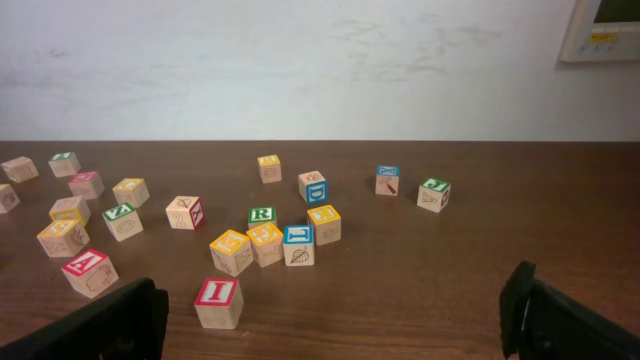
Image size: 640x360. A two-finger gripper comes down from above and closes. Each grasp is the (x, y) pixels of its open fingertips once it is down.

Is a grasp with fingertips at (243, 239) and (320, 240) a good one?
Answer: No

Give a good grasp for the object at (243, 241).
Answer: [[282, 218], [292, 268]]

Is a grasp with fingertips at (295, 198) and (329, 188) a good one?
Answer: Yes

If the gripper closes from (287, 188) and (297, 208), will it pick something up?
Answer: No

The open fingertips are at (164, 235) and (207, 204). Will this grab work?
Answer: Yes

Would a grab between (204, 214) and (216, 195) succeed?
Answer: No

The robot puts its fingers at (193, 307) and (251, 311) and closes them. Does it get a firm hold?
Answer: Yes

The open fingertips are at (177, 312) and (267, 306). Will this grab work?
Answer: Yes

